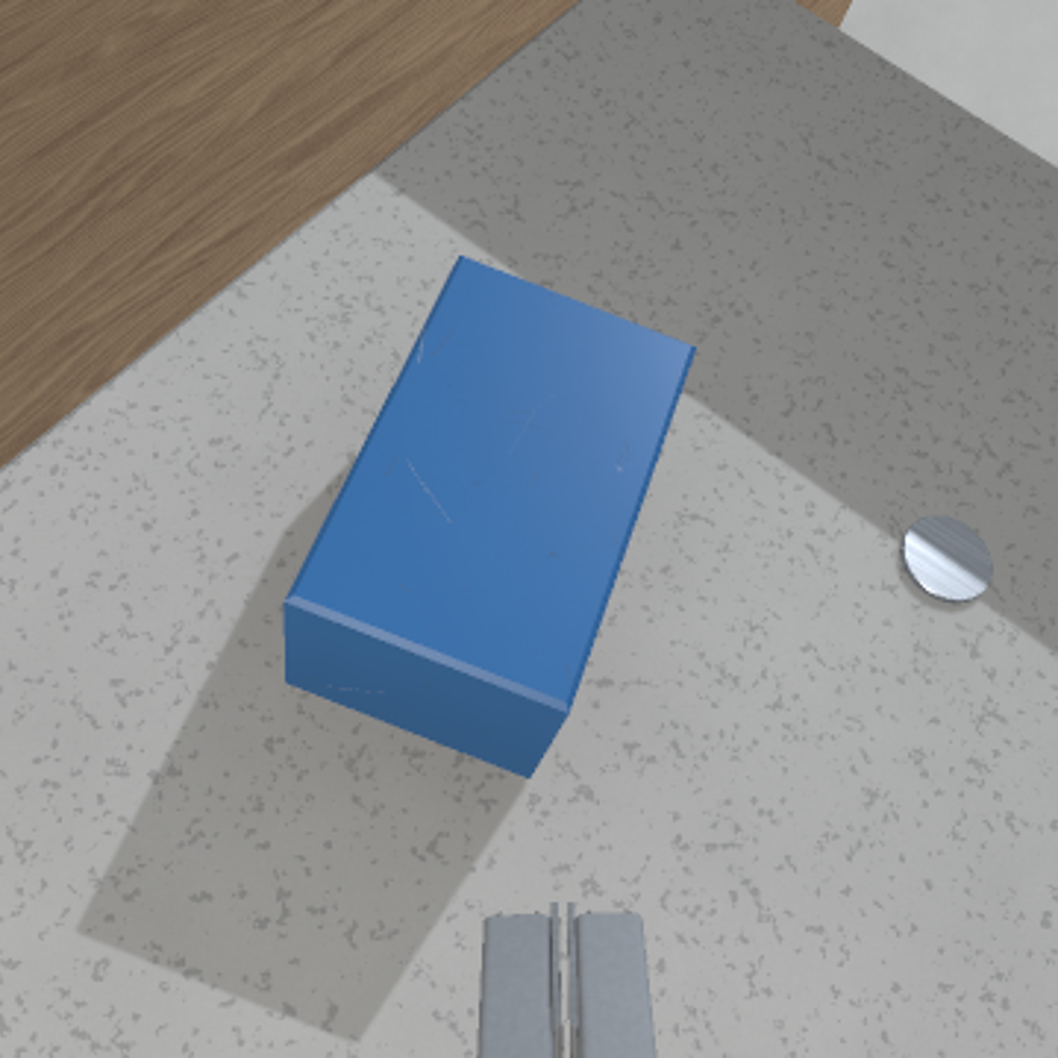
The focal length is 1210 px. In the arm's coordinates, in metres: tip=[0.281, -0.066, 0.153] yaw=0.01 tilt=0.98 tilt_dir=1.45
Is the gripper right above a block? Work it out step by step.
Block: pixel (486, 518)
Where the gripper would land if lowered vertically: (454, 1052)
Error right in the image ≈ 0.000 m
Error up in the image ≈ 0.081 m
Image right, in the arm's axes = (cos(yaw), sin(yaw)) = (cos(0.01), sin(0.01)) = (1.000, 0.010)
Image up, in the arm's axes = (-sin(yaw), cos(yaw)) = (-0.010, 1.000)
Move = error right * image right + error up * image up = 0.000 * (1.000, 0.010) + 0.081 * (-0.010, 1.000) = (-0.001, 0.081) m
Goal = tip + move = (0.281, -0.066) + (-0.001, 0.081) = (0.280, 0.015) m
Length of the move = sqrt((-0.001)^2 + 0.081^2) = 0.081 m
Lined up (within 0.02 m)? 0.081 >= 0.02, so no
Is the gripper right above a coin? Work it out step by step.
Coin: pixel (947, 559)
Where the gripper would land if lowered vertically: (454, 1052)
Error right in the image ≈ 0.107 m
Error up in the image ≈ 0.099 m
Image right, in the arm's axes = (cos(yaw), sin(yaw)) = (cos(0.01), sin(0.01)) = (1.000, 0.010)
Image up, in the arm's axes = (-sin(yaw), cos(yaw)) = (-0.010, 1.000)
Move = error right * image right + error up * image up = 0.107 * (1.000, 0.010) + 0.099 * (-0.010, 1.000) = (0.106, 0.100) m
Goal = tip + move = (0.281, -0.066) + (0.106, 0.100) = (0.387, 0.034) m
Length of the move = sqrt(0.106^2 + 0.100^2) = 0.146 m
Lined up (within 0.02 m)? 0.146 >= 0.02, so no
